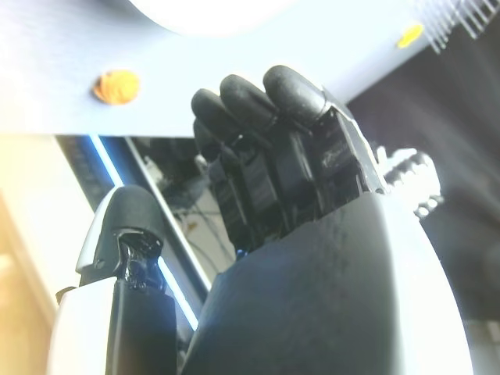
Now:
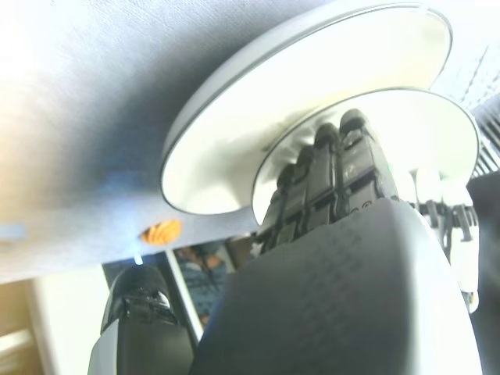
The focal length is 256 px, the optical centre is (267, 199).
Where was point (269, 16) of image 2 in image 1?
out of view
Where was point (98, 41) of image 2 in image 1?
out of view
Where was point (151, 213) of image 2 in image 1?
[95, 46]
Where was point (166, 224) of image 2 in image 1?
[121, 74]
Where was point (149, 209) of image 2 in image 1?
[92, 36]
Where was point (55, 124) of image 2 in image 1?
out of view
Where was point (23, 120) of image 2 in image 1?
out of view
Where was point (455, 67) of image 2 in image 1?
out of view
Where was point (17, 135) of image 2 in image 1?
out of view
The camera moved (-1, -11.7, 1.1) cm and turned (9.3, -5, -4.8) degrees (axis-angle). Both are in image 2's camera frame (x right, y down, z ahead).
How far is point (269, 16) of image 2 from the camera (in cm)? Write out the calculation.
In image 1: out of view, so can't triangulate
Depth ~ 10.7 cm
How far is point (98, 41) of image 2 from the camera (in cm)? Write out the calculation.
In image 1: out of view, so can't triangulate
Depth ~ 8.5 cm
